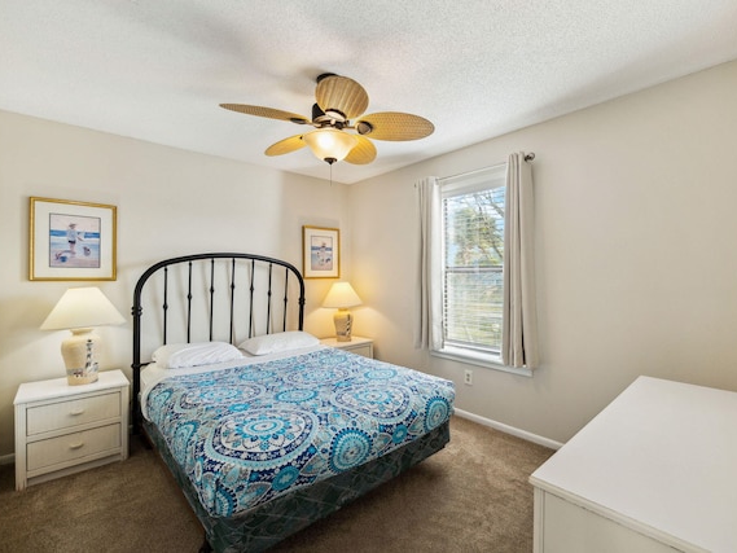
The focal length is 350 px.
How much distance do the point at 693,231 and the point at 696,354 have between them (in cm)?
71

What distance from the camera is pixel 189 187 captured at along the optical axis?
11.0 ft

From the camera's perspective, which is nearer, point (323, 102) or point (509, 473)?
point (323, 102)

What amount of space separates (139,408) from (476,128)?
11.7ft

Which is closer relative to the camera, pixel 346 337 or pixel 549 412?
pixel 549 412

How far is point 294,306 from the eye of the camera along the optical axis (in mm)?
4015

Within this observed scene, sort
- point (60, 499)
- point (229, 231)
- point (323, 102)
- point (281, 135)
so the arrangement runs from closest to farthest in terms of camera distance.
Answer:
point (323, 102)
point (60, 499)
point (281, 135)
point (229, 231)

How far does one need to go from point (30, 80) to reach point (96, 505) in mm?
2558

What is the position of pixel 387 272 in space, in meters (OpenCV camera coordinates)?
(0.23, -0.04, 3.98)

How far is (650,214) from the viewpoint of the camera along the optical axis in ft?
6.98

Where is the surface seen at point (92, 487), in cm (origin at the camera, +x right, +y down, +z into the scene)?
(-173, 133, 228)

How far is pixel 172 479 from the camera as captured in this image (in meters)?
2.36

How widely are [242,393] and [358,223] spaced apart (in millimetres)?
2659

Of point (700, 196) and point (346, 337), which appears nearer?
point (700, 196)

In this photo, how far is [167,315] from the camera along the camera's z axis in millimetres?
3234

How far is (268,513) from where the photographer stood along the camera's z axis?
5.17 ft

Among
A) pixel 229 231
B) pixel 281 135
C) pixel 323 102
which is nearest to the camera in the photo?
pixel 323 102

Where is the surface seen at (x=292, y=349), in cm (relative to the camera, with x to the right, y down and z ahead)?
(-72, 69, 338)

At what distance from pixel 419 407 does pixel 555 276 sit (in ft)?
4.68

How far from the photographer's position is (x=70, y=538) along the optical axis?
6.02ft

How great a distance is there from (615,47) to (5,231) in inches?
158

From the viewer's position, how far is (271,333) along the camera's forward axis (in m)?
3.83

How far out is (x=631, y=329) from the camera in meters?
2.21
